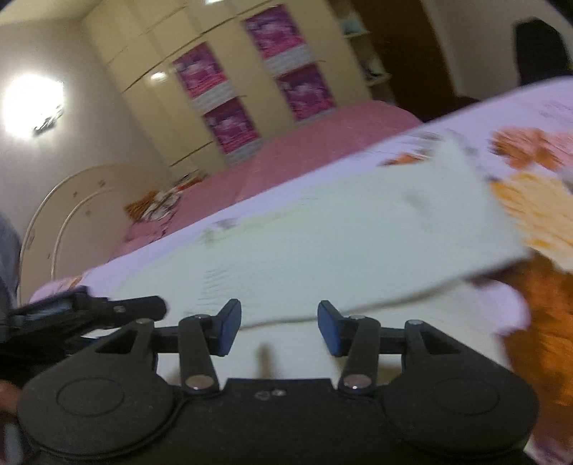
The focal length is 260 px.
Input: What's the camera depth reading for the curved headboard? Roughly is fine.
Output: 1.3 m
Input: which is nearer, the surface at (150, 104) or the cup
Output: Can't see any cup
